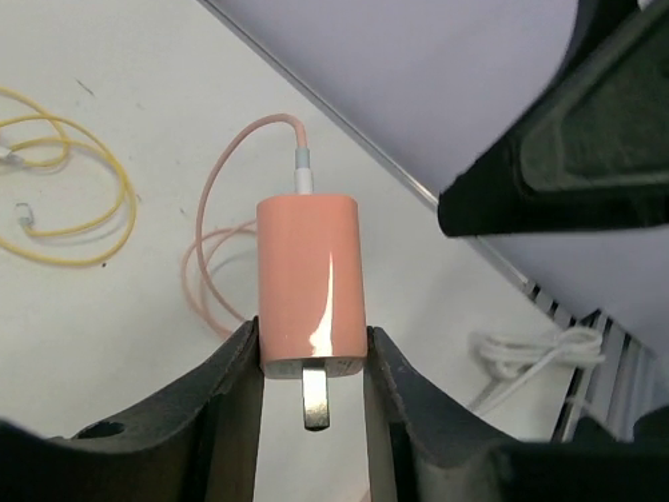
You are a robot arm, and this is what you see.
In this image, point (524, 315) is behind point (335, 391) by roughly 48.5 cm.
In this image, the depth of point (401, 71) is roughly 66.1 cm.
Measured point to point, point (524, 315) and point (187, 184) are 38.3 cm apart.
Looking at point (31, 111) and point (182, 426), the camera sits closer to point (182, 426).
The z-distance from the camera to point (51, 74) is 47.4 cm.
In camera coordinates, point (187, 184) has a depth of 46.5 cm.
